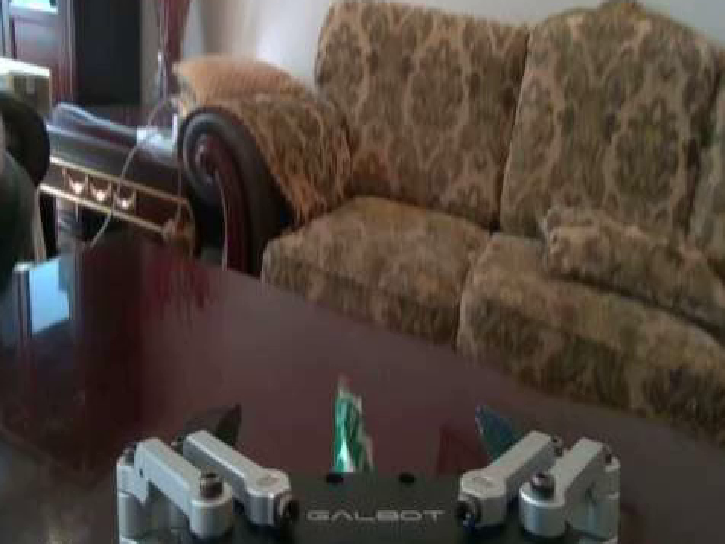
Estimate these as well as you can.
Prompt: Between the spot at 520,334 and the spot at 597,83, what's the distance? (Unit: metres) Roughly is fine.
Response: Close to 0.79 m.

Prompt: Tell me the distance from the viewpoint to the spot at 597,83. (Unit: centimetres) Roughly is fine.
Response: 155 cm, roughly.

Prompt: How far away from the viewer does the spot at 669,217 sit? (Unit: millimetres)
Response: The depth is 1510 mm.

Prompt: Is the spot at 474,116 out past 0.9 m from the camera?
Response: Yes

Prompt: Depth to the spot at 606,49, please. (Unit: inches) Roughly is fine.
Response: Depth: 61 in.

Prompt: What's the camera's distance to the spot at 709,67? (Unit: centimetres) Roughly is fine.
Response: Roughly 148 cm from the viewpoint.

